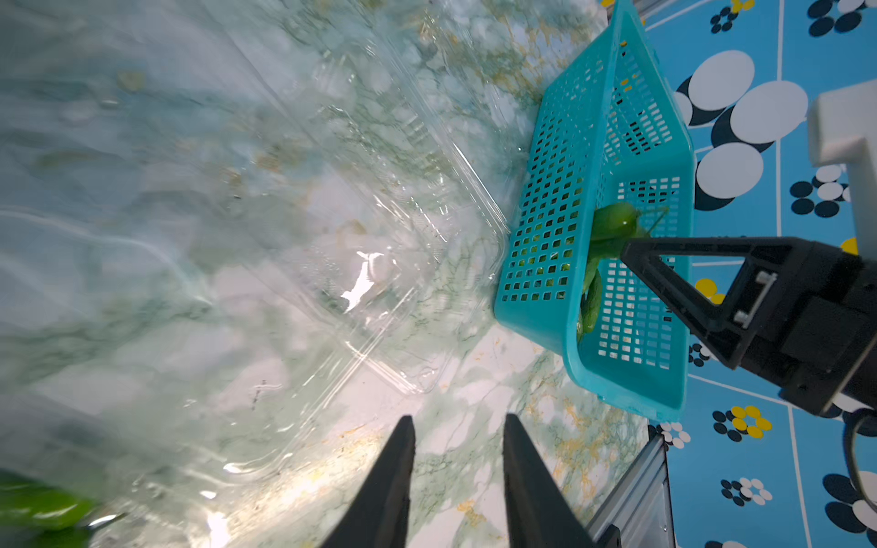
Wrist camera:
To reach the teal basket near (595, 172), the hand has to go right.
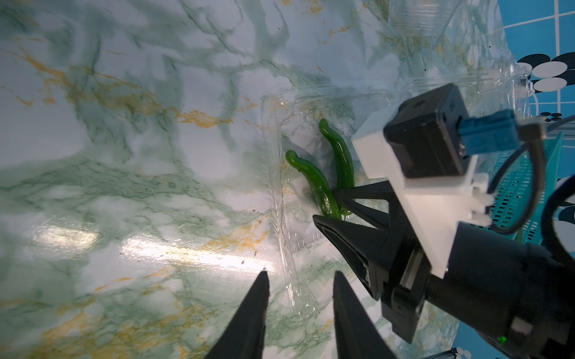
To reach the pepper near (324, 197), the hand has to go right.
